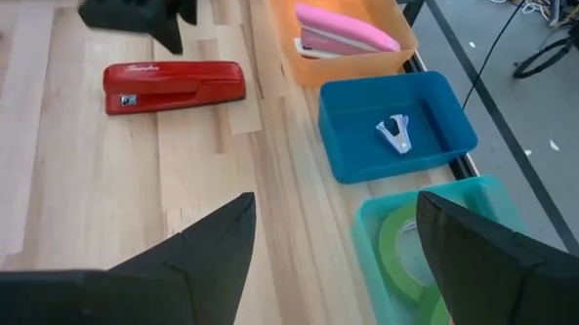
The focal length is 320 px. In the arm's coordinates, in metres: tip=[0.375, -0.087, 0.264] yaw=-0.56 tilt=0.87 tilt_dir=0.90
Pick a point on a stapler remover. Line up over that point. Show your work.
Stapler remover: pixel (396, 134)
Where the gripper would land: (285, 287)
Offset right in the picture ~ 0.151 m
Offset up in the picture ~ 0.205 m
Picture right, in the arm's axes = (cos(yaw), sin(yaw)) = (cos(-0.56), sin(-0.56)) = (0.847, -0.531)
Picture up, in the arm's axes = (-sin(yaw), cos(yaw)) = (0.531, 0.847)
Move = offset right * picture right + offset up * picture up = 0.151 * (0.847, -0.531) + 0.205 * (0.531, 0.847) = (0.237, 0.093) m
Goal = tip + move = (0.375, -0.087) + (0.237, 0.093) = (0.612, 0.006) m
Distance to move = sqrt(0.237**2 + 0.093**2) = 0.255 m
Lined up before the move (within 0.02 m)? 0.255 >= 0.02, so no
